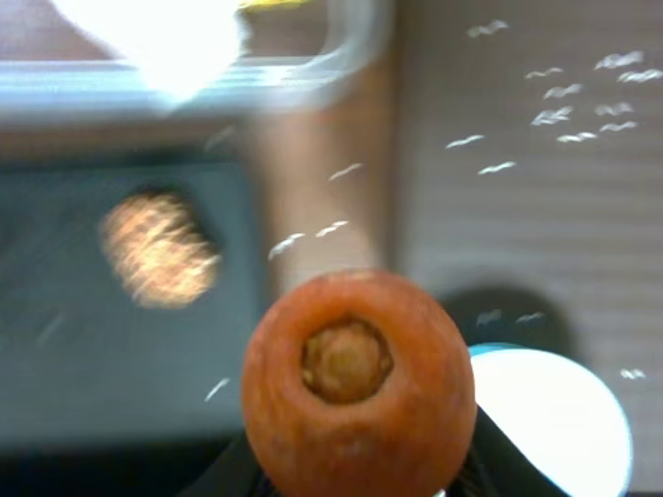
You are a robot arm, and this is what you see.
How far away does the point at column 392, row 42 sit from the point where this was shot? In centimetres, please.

About 24.4 centimetres.

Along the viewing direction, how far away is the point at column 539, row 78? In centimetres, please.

24.0 centimetres from the camera.

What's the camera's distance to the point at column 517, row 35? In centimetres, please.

That's 23.9 centimetres.

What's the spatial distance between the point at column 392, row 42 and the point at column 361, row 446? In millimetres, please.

232 millimetres or so.

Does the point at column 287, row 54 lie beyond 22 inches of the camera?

No.

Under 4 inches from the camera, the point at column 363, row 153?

No.

